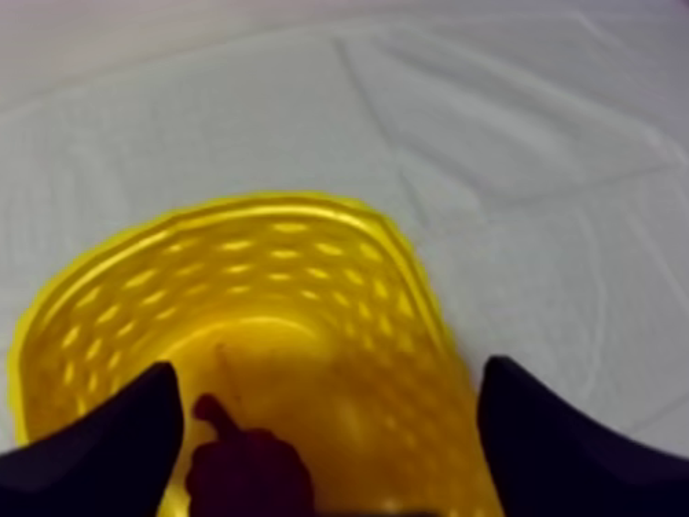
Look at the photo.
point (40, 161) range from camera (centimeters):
34
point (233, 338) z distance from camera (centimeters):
30
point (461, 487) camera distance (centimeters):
22
